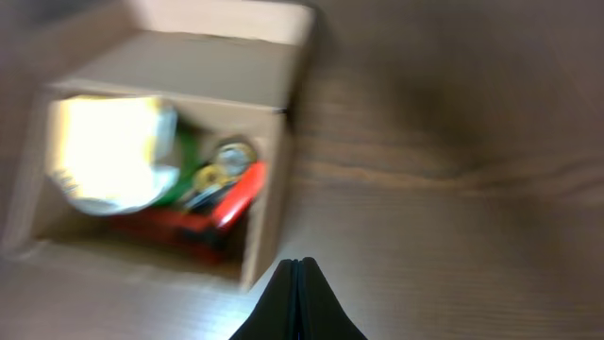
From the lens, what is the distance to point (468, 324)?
0.30 meters

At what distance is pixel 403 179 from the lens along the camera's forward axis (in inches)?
12.64

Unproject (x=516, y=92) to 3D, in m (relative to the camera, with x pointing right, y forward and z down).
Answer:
(0.232, 0.324, -0.082)

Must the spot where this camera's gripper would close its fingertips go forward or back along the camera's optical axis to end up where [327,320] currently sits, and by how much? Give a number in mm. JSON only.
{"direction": "back", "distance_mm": 33}

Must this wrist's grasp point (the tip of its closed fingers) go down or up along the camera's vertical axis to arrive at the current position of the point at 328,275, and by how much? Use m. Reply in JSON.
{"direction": "down", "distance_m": 0.075}

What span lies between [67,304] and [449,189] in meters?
0.43

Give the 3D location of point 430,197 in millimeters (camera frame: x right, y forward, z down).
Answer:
(136, 317, 30)

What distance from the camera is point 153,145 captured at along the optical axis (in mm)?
242

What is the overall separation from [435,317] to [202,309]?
0.779 feet

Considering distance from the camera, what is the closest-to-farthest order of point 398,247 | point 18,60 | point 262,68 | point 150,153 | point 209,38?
point 150,153, point 262,68, point 398,247, point 209,38, point 18,60

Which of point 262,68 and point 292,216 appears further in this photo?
point 292,216

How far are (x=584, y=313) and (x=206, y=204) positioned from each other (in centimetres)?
38.3

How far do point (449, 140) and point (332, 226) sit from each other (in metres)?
0.15

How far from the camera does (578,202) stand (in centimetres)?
30.4

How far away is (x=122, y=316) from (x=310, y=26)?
380 mm

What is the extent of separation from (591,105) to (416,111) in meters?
0.18

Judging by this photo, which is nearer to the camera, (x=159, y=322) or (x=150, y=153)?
(x=150, y=153)

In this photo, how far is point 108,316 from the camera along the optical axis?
0.33m

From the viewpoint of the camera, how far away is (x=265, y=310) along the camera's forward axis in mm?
66

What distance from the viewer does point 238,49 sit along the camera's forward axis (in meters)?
0.32

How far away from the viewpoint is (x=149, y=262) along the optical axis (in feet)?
0.81

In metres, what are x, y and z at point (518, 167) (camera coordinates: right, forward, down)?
(0.226, 0.313, -0.001)

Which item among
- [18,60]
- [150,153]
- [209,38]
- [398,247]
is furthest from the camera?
[18,60]

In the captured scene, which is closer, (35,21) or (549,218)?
(549,218)

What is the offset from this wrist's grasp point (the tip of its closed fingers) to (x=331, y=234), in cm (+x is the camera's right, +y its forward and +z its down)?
(3.4, 22.5, 3.4)

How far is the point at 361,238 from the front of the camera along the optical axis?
0.32 m

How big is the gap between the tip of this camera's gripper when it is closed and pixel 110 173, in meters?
0.21
